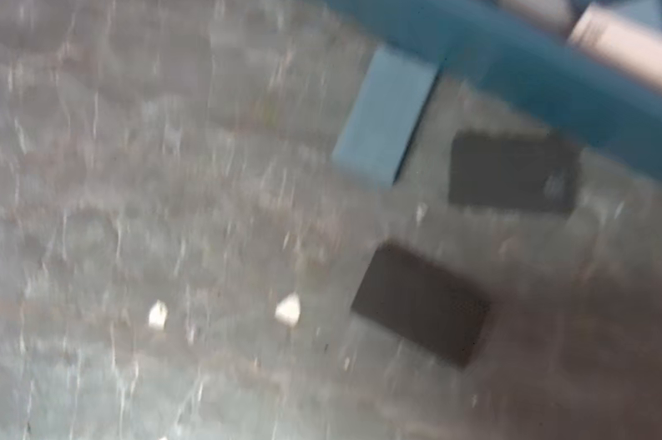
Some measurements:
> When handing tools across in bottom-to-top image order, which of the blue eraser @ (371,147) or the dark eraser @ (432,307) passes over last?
the blue eraser
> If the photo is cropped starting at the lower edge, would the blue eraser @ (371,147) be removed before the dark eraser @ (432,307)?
no
